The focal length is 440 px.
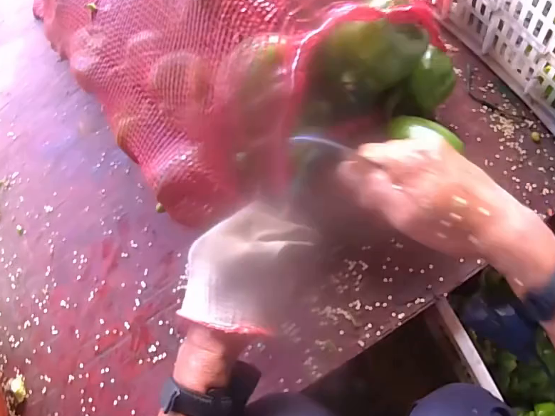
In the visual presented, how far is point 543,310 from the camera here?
0.27 metres

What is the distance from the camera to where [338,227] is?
1.573 feet

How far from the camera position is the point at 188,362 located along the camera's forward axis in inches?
12.99

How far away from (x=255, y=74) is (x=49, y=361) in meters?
0.45

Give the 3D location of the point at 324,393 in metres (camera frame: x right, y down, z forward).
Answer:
(0.087, 0.341, 0.755)

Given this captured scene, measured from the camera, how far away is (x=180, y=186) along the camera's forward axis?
15.77 inches

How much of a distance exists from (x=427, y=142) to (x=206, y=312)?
21.2cm

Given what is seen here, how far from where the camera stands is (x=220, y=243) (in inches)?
13.36

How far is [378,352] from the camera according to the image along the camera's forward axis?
0.70 meters

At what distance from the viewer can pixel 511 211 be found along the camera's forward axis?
0.935 ft

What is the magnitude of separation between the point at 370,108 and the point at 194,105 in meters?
0.21

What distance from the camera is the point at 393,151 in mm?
311

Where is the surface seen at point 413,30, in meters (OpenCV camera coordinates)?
(0.132, -0.184, 0.402)

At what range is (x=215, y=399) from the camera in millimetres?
322

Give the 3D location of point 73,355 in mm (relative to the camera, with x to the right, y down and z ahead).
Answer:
(-263, 177, 494)
